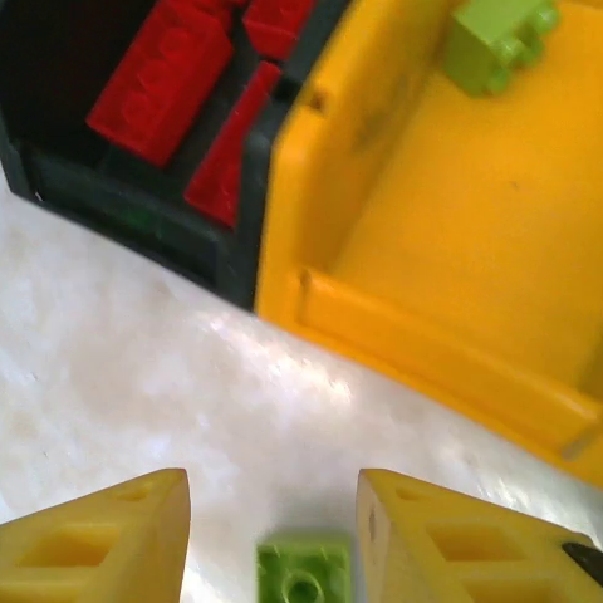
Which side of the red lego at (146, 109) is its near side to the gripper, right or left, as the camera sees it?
right
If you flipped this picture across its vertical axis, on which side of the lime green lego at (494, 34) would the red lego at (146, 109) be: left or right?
right
